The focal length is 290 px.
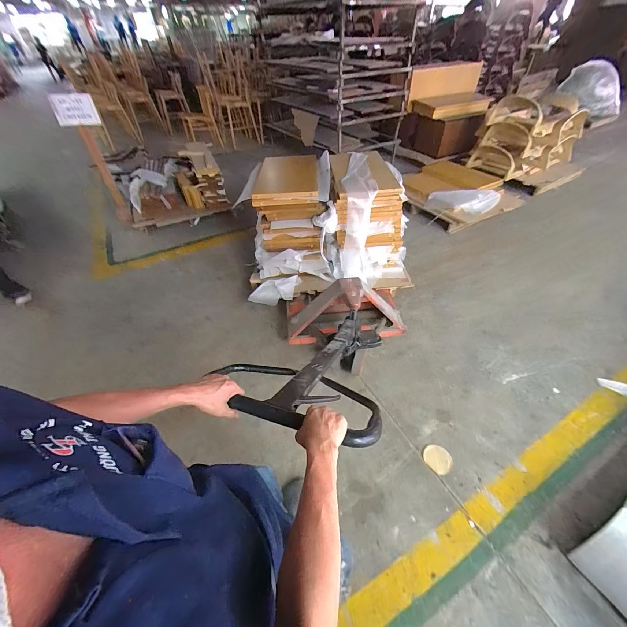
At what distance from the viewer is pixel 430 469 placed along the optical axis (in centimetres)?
126.2

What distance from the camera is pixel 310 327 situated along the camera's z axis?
65.82 inches

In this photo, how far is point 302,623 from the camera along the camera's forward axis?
0.888 ft

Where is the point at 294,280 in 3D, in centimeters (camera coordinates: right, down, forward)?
(-13.0, -22.8, 198.4)

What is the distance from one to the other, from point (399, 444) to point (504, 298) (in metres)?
1.390

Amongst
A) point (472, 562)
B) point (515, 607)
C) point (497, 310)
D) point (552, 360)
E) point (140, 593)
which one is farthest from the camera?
point (497, 310)

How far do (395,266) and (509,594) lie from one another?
5.311ft

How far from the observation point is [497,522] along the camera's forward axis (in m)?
1.136

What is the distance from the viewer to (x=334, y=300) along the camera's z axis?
1.421 meters

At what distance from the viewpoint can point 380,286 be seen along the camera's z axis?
1.904m

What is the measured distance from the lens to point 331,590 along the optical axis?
0.305m

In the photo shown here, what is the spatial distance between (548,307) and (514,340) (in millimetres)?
438

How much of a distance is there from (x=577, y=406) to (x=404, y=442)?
92.2cm

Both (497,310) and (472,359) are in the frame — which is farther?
(497,310)

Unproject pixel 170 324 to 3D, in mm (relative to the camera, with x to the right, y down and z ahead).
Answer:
(-1028, 78, 2077)

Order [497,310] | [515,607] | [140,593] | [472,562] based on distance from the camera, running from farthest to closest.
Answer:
[497,310] > [472,562] > [515,607] > [140,593]

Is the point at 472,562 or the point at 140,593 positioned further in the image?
the point at 472,562

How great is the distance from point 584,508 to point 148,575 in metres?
1.596

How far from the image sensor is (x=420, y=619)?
0.946m

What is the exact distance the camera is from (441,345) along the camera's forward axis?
176.0cm

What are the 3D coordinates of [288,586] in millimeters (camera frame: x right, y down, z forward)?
(-26, 280, 296)

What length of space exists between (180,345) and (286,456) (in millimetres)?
1067

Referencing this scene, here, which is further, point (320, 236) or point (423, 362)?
point (320, 236)
